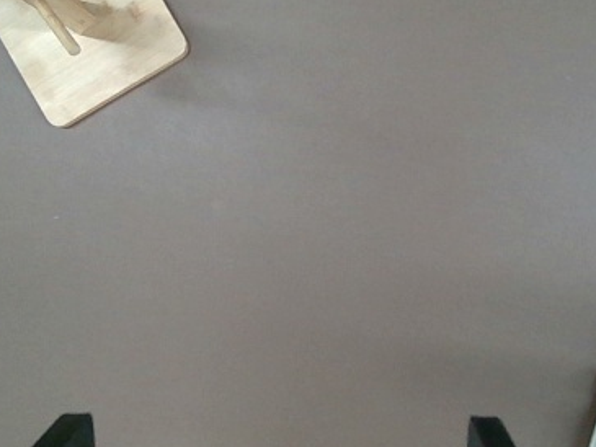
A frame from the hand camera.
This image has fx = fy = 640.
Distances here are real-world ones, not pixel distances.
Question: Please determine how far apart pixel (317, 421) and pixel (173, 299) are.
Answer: approximately 19.2cm

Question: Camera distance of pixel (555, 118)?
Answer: approximately 61.7cm

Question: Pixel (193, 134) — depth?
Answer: approximately 64.1cm

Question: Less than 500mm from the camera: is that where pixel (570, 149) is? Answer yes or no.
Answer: no

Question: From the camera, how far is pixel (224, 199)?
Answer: approximately 64.3cm

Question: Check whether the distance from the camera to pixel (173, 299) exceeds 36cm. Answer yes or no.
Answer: yes

